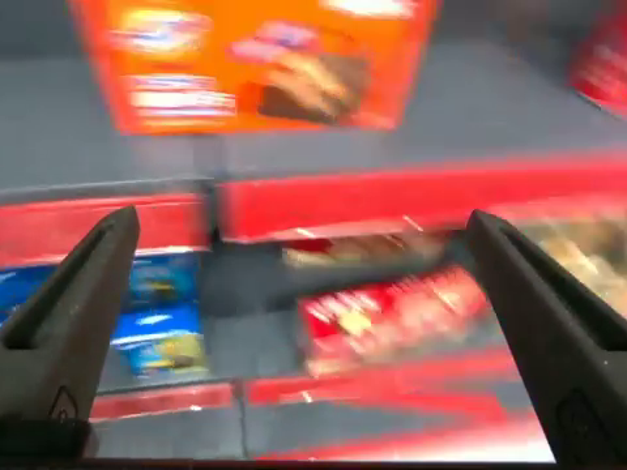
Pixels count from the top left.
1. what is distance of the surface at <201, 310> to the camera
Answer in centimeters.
~63.9 cm.
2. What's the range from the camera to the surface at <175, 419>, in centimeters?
~65.4 cm.
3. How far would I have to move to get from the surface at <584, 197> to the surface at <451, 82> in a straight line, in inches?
~5.1 in.
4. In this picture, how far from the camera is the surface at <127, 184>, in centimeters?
~25.8 cm.
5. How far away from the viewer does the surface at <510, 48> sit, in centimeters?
~37.7 cm.
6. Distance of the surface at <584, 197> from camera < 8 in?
No.
